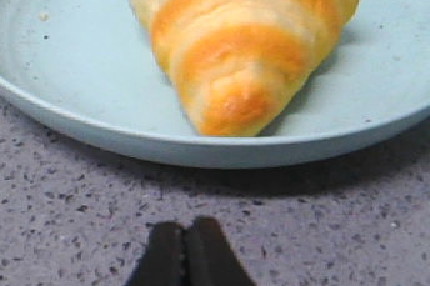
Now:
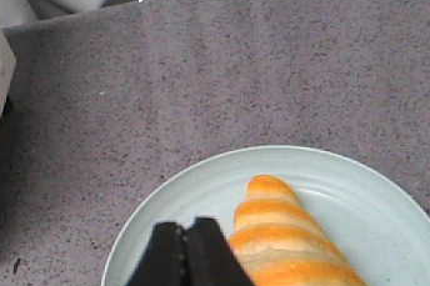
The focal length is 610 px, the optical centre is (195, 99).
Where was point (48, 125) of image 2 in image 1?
out of view
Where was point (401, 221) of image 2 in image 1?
out of view
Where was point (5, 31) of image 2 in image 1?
out of view
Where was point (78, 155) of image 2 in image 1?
out of view
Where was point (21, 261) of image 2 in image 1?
out of view
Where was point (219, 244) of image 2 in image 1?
on the gripper
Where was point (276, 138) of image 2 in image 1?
out of view
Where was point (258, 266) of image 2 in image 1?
out of view
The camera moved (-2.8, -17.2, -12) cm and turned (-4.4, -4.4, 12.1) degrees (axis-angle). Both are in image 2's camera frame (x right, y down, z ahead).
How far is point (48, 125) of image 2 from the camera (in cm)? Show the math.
In image 1: out of view, so can't triangulate
Estimated depth: about 52.2 cm
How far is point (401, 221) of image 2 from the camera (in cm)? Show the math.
In image 1: out of view, so can't triangulate
Estimated depth: about 37.4 cm
